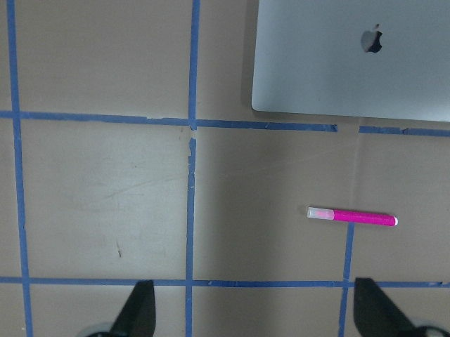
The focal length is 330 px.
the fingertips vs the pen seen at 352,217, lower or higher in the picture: lower
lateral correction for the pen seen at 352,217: right
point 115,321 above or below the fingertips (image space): below
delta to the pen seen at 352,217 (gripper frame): right: 16.9 cm, down: 4.8 cm, forward: 31.5 cm
